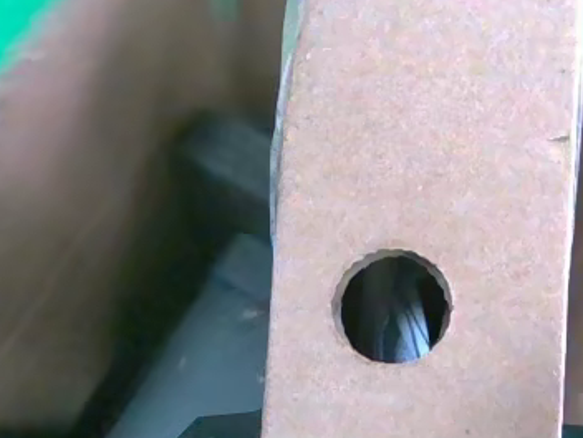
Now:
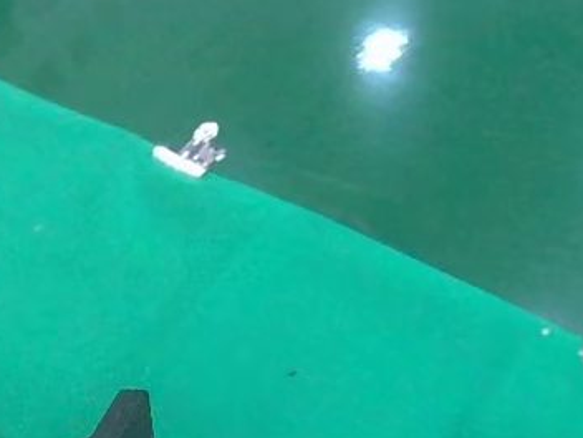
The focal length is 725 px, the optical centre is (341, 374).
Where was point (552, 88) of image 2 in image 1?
out of view
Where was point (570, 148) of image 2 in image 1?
out of view
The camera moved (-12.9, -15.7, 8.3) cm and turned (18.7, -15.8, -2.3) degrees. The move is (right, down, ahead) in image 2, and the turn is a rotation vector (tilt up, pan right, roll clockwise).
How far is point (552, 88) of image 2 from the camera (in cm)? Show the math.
Match in image 1: out of view, so can't triangulate
Depth by eye ≈ 69.7 cm
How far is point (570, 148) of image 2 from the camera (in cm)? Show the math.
Match in image 1: out of view, so can't triangulate
Depth by eye ≈ 66.5 cm
